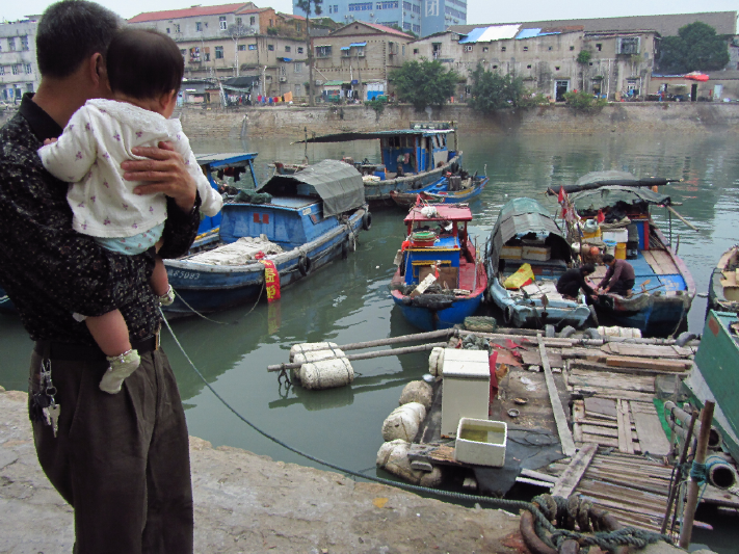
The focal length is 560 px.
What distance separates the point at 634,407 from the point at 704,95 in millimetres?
51349

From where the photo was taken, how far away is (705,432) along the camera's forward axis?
2.99 metres

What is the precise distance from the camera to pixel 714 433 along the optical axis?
16.4 ft

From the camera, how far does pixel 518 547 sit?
8.88 ft

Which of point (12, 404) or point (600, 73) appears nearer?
point (12, 404)

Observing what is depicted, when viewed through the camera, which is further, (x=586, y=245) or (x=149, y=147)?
(x=586, y=245)

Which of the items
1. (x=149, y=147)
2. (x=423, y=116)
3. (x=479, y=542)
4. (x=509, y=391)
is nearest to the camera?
(x=149, y=147)

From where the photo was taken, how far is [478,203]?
22354 millimetres

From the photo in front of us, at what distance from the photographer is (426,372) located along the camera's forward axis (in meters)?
8.70

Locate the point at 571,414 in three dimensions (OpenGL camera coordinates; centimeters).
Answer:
(223, -152, -632)

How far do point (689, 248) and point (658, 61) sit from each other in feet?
159

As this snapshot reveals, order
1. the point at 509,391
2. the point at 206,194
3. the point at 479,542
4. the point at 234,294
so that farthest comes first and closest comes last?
1. the point at 234,294
2. the point at 509,391
3. the point at 479,542
4. the point at 206,194

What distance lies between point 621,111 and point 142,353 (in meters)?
48.4

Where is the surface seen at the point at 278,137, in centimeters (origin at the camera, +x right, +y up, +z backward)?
(-762, 1159, -4675)

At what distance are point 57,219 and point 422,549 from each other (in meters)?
2.17

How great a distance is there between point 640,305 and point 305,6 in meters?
50.2

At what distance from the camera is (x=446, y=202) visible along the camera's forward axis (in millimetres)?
20743

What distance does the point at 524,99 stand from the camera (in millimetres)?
45551

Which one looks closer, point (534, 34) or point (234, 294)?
point (234, 294)

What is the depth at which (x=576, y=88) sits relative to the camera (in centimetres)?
4923

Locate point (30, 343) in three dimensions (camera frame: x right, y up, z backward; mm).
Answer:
(-6028, -1183, -9848)

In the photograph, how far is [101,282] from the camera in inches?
55.9

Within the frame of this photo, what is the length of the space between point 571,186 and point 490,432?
9.90m
